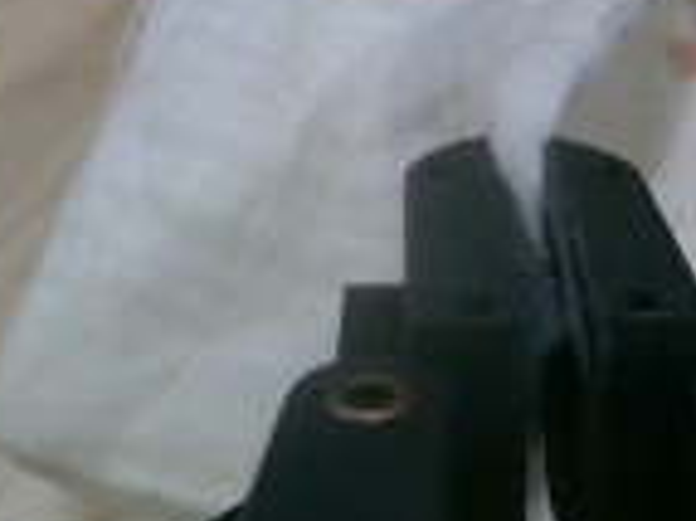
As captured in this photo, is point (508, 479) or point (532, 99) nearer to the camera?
point (508, 479)

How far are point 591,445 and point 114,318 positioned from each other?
95 mm

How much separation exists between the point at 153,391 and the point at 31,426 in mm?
18

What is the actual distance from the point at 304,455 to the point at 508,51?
76mm

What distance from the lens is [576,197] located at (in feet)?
0.31

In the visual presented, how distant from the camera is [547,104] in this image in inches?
4.62

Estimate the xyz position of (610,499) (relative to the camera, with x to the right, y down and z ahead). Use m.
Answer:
(0.019, 0.017, 0.077)

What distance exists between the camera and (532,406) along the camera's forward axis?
0.08m

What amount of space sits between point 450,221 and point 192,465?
77 mm

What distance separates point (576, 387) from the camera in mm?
82

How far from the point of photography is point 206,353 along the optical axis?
0.513 ft

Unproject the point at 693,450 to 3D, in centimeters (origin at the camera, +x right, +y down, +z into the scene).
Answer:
(2.3, 1.3, 7.1)

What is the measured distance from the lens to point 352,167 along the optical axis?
13.6 centimetres

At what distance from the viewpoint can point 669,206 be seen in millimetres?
240

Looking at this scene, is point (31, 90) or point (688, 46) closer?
point (31, 90)

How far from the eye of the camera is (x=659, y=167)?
0.25m

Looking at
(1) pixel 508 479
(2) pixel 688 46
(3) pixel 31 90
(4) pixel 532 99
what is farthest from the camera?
(2) pixel 688 46
